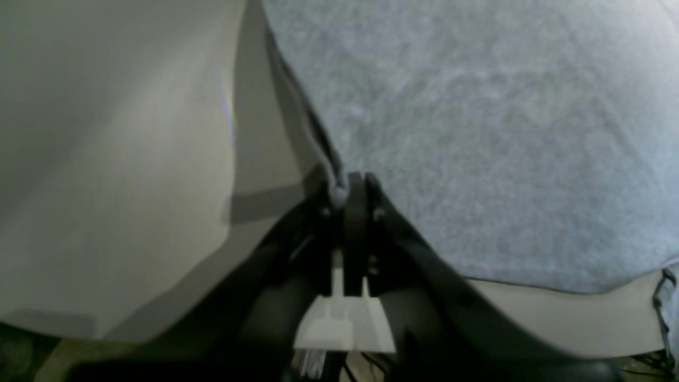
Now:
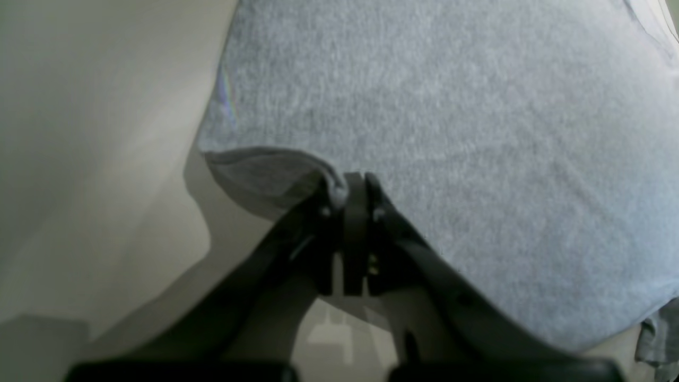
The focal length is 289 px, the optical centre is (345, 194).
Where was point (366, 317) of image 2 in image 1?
hidden
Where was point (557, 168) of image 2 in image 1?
[594, 105]
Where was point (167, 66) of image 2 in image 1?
out of view
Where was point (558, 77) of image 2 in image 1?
[596, 16]
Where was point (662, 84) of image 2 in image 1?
out of view
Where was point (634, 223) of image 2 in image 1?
[662, 171]
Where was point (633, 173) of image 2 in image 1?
[662, 123]
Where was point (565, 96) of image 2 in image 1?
[602, 36]
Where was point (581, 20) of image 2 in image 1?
out of view
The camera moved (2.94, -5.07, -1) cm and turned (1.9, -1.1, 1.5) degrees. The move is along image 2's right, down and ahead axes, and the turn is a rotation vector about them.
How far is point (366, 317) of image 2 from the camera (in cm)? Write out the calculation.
Same point in image 1: hidden, so can't triangulate
Depth ≈ 17.1 cm
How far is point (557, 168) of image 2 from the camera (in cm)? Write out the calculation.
Same point in image 1: (594, 105)
Lens distortion: small
With the camera's turn undone = (594, 105) rotated by (-1.9, 1.1, -1.5) degrees = (599, 107)
Shift in y = 107 − 168 = -61 px
Pixels from centre = 107 − 194 = -87 px
Depth = (focal length × move down − pixels from centre × move ahead) / shift = (289 × (-5.07) − (-87) × (-1)) / (-61) = (-1465.23 − 87) / (-61) = -1552.23 / (-61) = 25.4 cm
